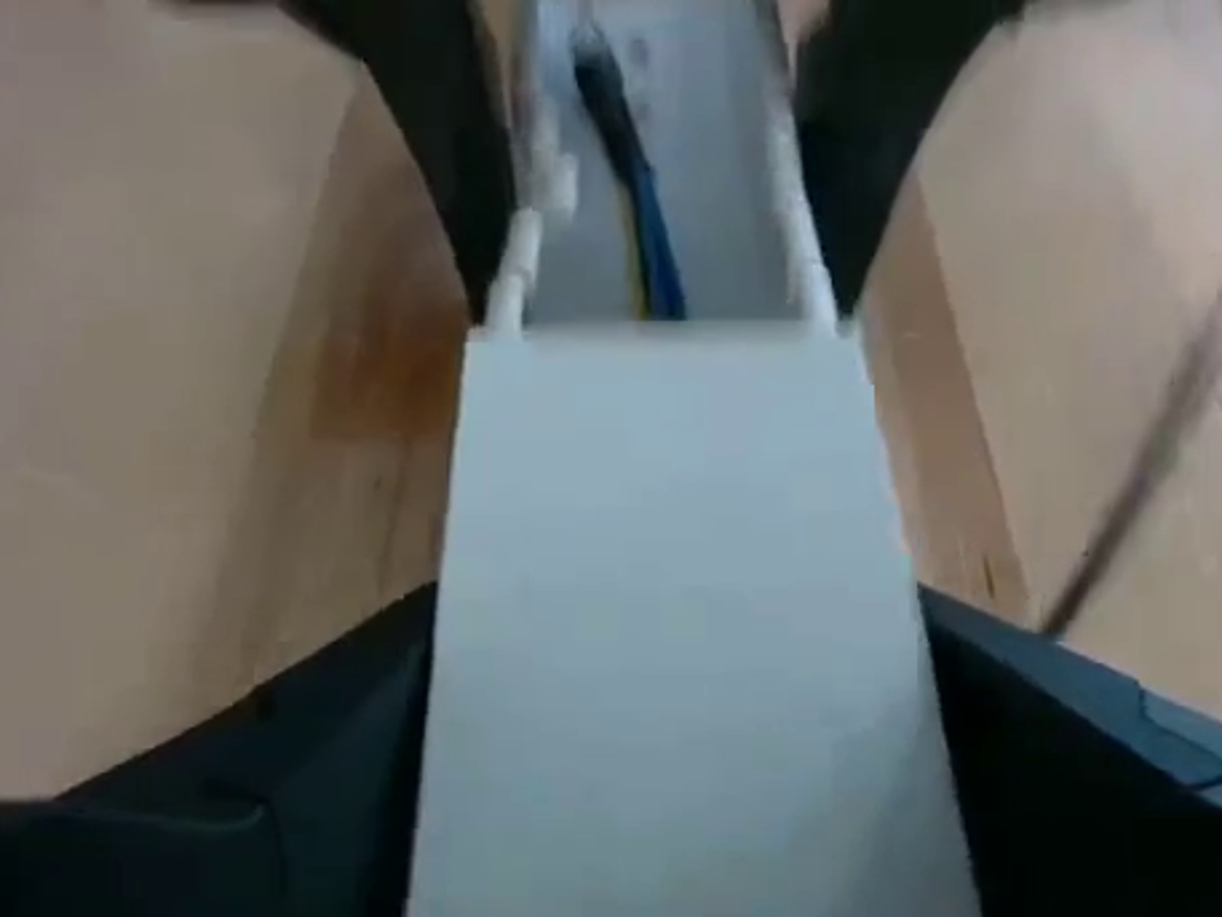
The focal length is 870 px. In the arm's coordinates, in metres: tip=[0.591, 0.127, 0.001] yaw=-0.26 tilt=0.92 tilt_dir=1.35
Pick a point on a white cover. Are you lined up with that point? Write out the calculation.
White cover: at (672, 616)
Spot straight below the gripper: (700, 630)
Error right in the image ~ -0.004 m
Error up in the image ~ -0.005 m
Image right, in the arm's axes = (cos(yaw), sin(yaw)) = (cos(-0.26), sin(-0.26)) = (0.966, -0.257)
Image up, in the arm's axes = (-sin(yaw), cos(yaw)) = (0.257, 0.966)
Move = error right * image right + error up * image up = -0.004 * (0.966, -0.257) + (-0.005) * (0.257, 0.966) = (-0.005, -0.004) m
Target = tip + move = (0.591, 0.127) + (-0.005, -0.004) = (0.586, 0.123) m
Length of the move = sqrt((-0.005)**2 + (-0.004)**2) = 0.006 m
Lined up (within 0.02 m)? 0.006 < 0.02, so yes
